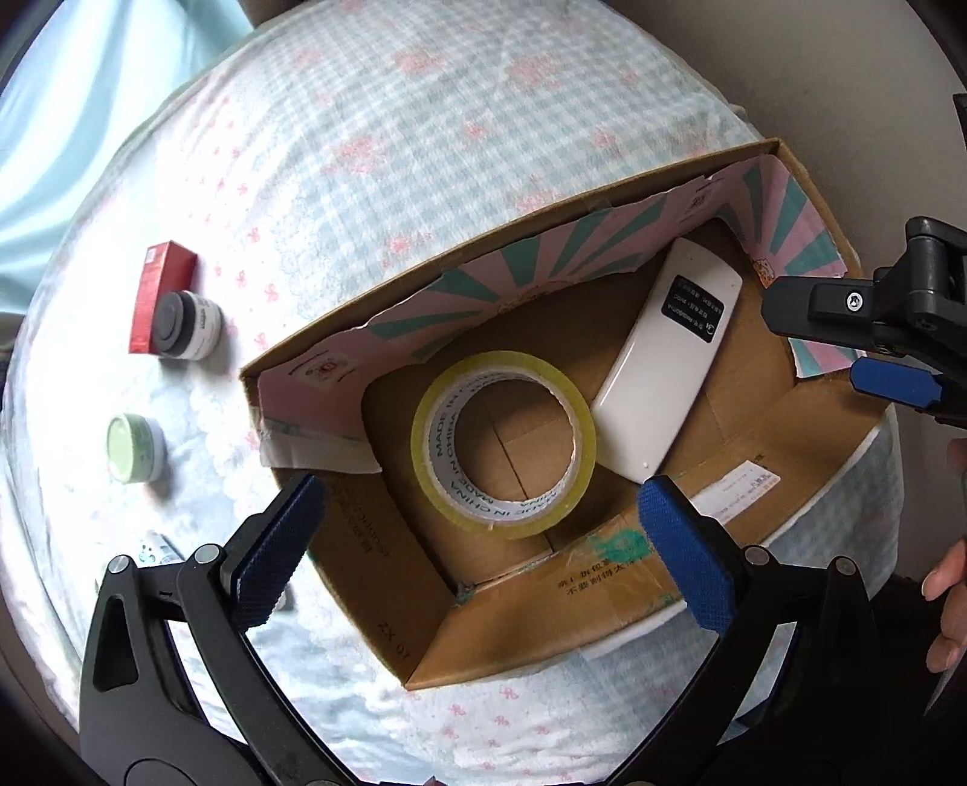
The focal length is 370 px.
Input: Within the frame, could more equal-width items be lined up side by side to the right of the red carton at (176, 260) than to its left?
Output: Yes
Input: Should a centred tool travel away from or towards the right side of the frame to grab the red carton at (176, 260)?
Output: Away from
